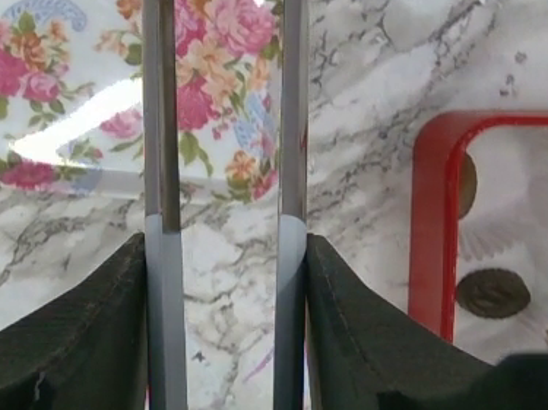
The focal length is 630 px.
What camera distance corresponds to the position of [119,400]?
10.1 centimetres

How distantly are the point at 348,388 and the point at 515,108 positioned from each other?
0.277m

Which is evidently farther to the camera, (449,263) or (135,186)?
(135,186)

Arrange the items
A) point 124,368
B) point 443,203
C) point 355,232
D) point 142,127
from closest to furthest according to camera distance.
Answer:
point 124,368 < point 443,203 < point 142,127 < point 355,232

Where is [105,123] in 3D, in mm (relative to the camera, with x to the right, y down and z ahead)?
(-82, -40, 307)

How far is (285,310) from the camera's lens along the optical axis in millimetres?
124

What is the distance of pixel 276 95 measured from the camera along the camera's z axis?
30.1 cm

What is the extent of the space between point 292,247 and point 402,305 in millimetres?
227

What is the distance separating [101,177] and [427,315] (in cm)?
17.2

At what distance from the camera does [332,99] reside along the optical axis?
1.029 feet

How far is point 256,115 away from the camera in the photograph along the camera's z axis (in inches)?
12.19

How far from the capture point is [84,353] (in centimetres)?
8.2

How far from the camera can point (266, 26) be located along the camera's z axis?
0.989 feet

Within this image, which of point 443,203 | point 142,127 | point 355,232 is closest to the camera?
point 443,203

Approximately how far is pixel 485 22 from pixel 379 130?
0.075m

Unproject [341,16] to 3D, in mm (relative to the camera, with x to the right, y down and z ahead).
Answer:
(33, -92, 306)

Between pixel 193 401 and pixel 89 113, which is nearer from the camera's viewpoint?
pixel 89 113

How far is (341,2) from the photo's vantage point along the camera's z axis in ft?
0.999

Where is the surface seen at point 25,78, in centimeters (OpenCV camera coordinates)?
(-12.0, -6.2, 30.0)

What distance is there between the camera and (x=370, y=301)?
0.335 ft

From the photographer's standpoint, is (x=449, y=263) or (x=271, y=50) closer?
(x=449, y=263)

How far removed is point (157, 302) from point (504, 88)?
0.825 ft

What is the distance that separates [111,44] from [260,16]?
0.240 ft
